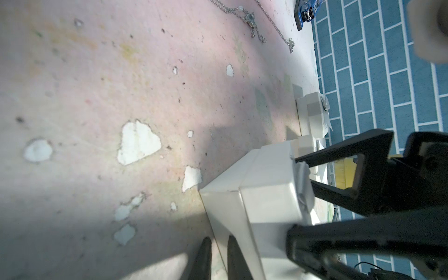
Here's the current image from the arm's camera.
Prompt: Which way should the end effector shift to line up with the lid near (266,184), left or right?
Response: right

